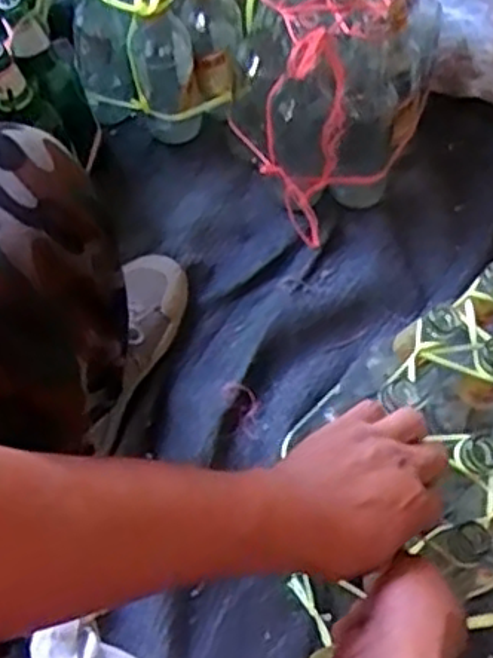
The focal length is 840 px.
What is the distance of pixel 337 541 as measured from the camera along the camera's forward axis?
20.06 inches

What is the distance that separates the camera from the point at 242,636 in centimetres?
84.4

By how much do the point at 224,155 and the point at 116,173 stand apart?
13.4cm

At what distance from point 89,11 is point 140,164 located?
0.190m

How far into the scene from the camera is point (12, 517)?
361 millimetres

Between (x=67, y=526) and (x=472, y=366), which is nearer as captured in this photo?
(x=67, y=526)

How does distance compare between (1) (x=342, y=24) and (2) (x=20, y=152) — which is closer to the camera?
(2) (x=20, y=152)

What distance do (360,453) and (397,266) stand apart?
1.486 feet

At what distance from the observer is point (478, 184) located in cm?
100.6

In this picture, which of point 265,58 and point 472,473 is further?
point 265,58

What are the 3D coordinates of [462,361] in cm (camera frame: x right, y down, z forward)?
(17.2, 2.5, 67.4)

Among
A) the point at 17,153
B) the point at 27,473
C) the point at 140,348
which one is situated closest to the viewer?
the point at 27,473

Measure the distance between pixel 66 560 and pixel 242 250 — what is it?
0.629 metres

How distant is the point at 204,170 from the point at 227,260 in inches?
5.03

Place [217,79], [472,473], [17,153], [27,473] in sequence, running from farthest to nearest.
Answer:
1. [217,79]
2. [472,473]
3. [17,153]
4. [27,473]

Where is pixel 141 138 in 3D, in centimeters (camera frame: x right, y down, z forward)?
(-13.1, -23.8, 103.1)

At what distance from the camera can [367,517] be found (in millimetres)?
522

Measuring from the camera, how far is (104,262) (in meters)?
0.450

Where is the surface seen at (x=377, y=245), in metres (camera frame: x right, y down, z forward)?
(0.153, -0.097, 0.972)

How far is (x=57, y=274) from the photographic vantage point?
0.419 m

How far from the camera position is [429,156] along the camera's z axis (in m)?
1.019

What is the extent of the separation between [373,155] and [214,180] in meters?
0.192

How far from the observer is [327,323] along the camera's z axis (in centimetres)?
93.0
